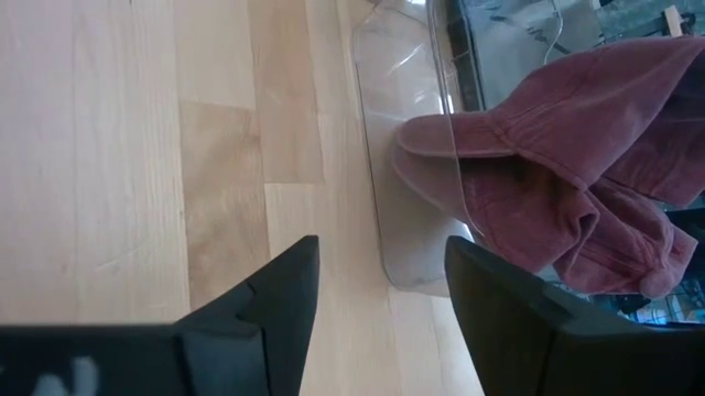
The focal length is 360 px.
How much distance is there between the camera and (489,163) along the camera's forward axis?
0.696ft

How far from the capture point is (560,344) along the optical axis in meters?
0.06

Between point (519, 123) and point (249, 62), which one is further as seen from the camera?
point (249, 62)

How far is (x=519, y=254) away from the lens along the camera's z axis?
0.18 meters

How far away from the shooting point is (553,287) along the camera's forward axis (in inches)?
2.88

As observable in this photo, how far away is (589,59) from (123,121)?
0.802ft

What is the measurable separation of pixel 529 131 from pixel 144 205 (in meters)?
0.20

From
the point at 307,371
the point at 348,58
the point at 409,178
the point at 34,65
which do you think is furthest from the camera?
the point at 348,58

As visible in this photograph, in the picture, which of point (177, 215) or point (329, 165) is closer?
point (177, 215)

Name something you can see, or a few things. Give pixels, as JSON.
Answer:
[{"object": "clear plastic stand", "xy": [413, 154]}]

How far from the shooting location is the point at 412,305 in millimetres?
297

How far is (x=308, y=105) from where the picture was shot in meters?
0.27

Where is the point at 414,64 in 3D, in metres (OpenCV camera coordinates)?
(0.064, -0.134, 0.355)

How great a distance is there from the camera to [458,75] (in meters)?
0.40

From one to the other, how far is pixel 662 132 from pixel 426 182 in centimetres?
15.0

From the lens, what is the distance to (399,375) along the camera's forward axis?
274 mm

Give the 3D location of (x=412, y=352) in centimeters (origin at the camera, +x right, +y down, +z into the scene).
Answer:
(5.0, 12.4, 28.7)

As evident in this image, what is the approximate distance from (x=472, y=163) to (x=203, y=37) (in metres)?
0.18
